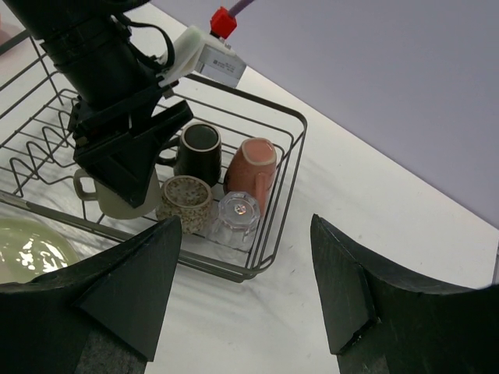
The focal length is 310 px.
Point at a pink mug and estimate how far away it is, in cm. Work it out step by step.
Position in the image: (250, 174)
Opposite edges: (228, 167), (273, 180)
Apparent span = sqrt((273 - 228)^2 + (180 - 167)^2) = 47 px
Actual span ≈ 6.0 cm
Depth = focal length * actual span / apparent span = 310 * 6.0 / 47 = 39.6 cm
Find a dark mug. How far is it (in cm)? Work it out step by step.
Position in the image: (198, 159)
Opposite edges: (186, 174), (203, 123)
Apparent span = sqrt((203 - 186)^2 + (174 - 123)^2) = 54 px
Actual span ≈ 7.0 cm
Depth = focal length * actual span / apparent span = 310 * 7.0 / 54 = 40.2 cm
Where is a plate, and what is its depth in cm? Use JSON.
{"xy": [33, 249], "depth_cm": 36.3}
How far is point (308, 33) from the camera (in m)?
0.53
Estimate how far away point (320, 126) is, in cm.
60.3
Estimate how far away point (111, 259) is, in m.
0.09
